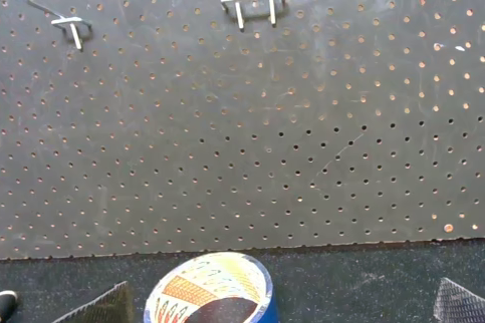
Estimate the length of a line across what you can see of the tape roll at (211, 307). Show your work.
True size ≈ 9.1 cm
Edge pixels: (146, 306), (275, 306)
Apparent size = 275 − 146 = 129 px
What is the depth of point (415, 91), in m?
0.29
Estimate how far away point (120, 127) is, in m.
0.32
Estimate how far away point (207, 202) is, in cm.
33.4
